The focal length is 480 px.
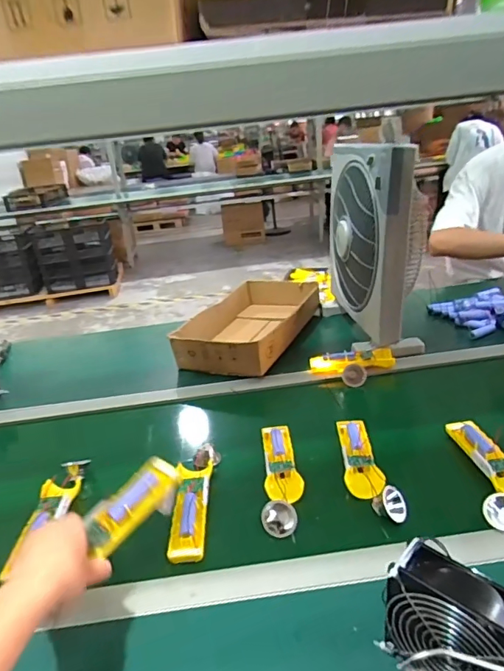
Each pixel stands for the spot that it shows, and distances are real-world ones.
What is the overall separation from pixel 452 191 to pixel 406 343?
0.655 m

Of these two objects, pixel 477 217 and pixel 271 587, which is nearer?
pixel 271 587

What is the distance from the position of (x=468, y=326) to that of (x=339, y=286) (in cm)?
29.5

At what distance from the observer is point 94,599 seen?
0.544 m

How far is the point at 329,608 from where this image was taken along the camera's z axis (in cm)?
49.8

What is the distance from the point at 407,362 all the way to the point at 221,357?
376 mm

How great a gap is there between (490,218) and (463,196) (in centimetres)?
12.8

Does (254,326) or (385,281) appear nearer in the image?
(385,281)

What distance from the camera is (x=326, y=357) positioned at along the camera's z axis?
962 mm

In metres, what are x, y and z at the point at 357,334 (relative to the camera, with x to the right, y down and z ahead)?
(0.265, -0.003, 1.204)

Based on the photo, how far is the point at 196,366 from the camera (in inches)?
39.60

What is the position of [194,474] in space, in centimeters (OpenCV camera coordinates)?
(-8.5, 20.4, 70.0)

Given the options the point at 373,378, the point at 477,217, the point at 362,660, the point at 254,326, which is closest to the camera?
the point at 362,660

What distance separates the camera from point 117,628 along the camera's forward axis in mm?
509

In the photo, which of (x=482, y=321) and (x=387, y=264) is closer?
(x=387, y=264)

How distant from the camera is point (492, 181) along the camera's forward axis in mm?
1351

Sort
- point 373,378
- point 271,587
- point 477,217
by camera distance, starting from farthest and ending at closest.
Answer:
point 477,217 → point 373,378 → point 271,587

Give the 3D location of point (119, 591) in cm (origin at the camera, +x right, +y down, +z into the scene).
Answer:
(-15.4, 29.7, 55.2)

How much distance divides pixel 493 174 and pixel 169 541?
1309mm

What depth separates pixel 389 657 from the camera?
456 millimetres

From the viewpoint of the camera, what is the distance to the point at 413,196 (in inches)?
33.26

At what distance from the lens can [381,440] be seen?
1.073 metres

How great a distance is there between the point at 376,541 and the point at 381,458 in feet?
1.605
